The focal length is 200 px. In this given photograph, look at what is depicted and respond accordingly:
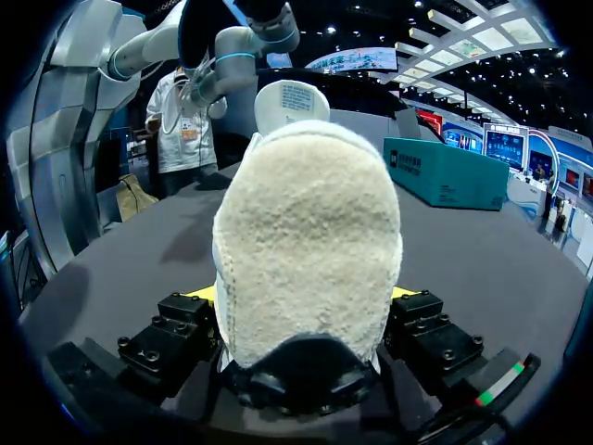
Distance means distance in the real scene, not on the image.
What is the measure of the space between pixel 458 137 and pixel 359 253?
23.357ft

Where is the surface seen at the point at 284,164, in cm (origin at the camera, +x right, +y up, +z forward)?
(-0.4, 1.3, 5.2)

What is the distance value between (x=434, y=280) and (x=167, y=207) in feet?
1.492

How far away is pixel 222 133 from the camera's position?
2.417 meters

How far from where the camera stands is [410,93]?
185.87 inches

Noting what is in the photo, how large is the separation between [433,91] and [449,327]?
7606 millimetres

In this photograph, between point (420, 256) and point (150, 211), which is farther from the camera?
point (150, 211)

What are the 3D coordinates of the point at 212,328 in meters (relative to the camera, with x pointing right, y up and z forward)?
(-0.040, -0.053, 0.072)

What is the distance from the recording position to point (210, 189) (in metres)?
0.453

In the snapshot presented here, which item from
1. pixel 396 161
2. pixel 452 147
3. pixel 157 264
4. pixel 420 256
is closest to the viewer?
pixel 157 264

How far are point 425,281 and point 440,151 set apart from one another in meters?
0.306

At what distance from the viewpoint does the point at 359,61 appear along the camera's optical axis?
145.59 inches

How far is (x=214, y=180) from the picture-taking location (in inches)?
21.65

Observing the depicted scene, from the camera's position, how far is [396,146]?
54.7cm

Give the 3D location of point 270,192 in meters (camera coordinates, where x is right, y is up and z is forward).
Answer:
(-0.008, 0.006, 0.052)

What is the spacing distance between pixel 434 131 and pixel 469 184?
9.377 feet

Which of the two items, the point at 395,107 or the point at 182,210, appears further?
the point at 395,107

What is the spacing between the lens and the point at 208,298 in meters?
0.080

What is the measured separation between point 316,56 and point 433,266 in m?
5.526

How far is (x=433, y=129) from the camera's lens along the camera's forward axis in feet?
7.611

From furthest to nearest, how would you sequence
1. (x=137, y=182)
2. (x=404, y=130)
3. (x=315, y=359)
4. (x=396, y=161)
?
(x=137, y=182)
(x=404, y=130)
(x=396, y=161)
(x=315, y=359)

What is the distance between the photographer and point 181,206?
0.339 m

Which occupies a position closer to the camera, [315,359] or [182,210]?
[315,359]
